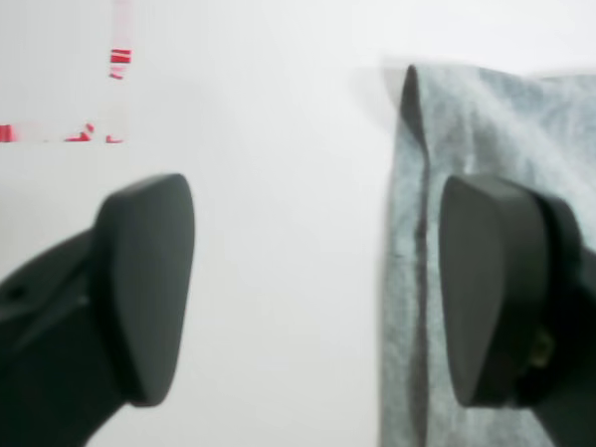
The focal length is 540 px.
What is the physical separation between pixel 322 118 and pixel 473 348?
0.564 ft

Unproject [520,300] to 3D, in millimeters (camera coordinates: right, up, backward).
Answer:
(32, -11, -75)

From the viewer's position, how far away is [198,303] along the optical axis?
23.8cm

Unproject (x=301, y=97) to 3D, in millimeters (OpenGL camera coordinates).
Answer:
(2, 57, -247)

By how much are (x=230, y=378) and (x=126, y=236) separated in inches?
6.18

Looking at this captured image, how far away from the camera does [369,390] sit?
223 millimetres

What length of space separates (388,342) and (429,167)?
7.8 cm

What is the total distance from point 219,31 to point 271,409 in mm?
172

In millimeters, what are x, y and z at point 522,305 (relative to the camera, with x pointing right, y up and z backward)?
(32, -12, -75)

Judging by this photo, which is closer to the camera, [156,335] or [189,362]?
[156,335]

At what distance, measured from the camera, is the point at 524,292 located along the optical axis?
0.075 meters

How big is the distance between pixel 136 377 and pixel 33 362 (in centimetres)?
2.1

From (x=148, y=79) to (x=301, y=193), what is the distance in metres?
0.090

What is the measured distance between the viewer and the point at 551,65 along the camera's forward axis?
23.7 centimetres

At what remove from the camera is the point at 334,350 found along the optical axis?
0.228 m

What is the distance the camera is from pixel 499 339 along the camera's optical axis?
0.260 feet

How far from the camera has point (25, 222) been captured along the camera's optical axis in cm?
25.2

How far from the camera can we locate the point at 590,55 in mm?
235

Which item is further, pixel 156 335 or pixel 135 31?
pixel 135 31

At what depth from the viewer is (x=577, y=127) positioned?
228 millimetres

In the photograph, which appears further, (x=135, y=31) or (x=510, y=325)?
(x=135, y=31)
